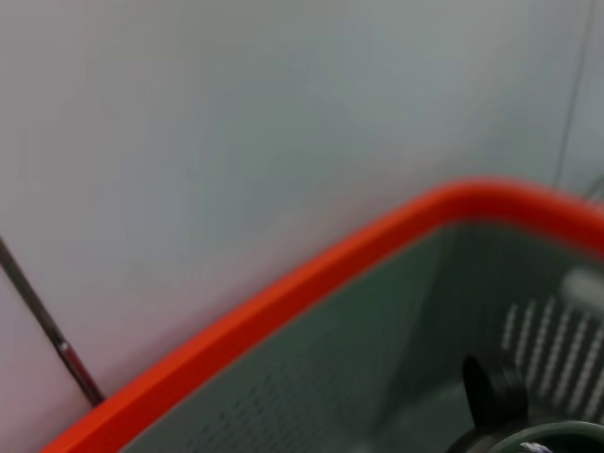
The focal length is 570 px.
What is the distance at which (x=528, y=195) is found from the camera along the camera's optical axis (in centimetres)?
31.5

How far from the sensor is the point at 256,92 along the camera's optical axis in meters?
0.230

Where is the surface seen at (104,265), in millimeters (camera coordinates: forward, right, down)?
(220, -73, 13)

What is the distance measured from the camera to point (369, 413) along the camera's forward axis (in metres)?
0.388

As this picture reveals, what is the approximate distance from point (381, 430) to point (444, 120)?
0.219 meters

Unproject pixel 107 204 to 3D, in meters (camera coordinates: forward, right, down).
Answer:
(0.208, -0.068, -0.009)

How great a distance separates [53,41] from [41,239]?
0.066 m

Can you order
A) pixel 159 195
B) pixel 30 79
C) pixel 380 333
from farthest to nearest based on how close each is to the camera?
pixel 380 333, pixel 159 195, pixel 30 79

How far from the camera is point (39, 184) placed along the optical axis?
0.187m

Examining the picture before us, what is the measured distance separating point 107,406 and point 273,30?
0.166m

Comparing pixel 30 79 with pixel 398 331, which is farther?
pixel 398 331

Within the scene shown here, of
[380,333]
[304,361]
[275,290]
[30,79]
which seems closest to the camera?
[30,79]

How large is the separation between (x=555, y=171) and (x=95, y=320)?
396 mm

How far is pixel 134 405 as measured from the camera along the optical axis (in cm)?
24.5

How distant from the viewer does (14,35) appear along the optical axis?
0.533ft

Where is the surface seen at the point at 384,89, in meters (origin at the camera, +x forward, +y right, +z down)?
(0.283, 0.043, -0.070)

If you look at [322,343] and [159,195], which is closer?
[159,195]

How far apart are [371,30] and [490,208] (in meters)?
0.127

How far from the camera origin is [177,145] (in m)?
0.216

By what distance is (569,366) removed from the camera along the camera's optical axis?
0.360 m

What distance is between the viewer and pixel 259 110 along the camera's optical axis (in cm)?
23.5

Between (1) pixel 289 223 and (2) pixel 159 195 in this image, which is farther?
(1) pixel 289 223

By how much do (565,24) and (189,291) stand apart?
0.303m
